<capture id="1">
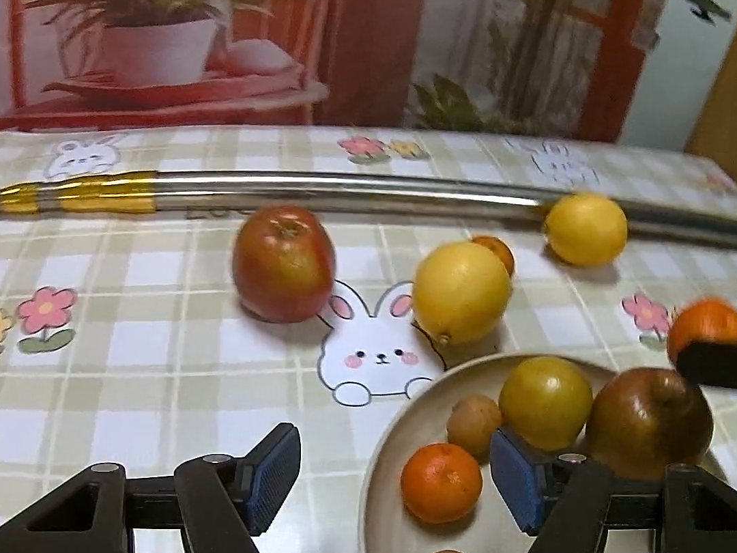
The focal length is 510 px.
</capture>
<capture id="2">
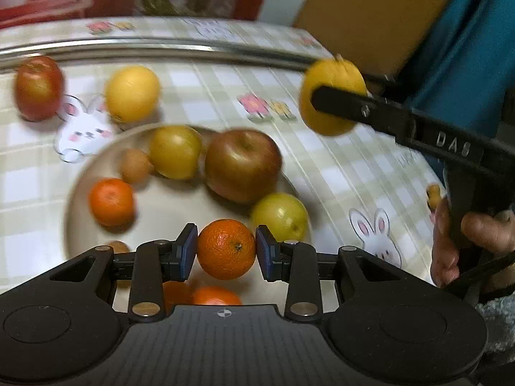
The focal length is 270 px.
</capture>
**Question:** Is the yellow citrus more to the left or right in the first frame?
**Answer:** Right.

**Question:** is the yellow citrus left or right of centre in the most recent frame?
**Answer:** Left.

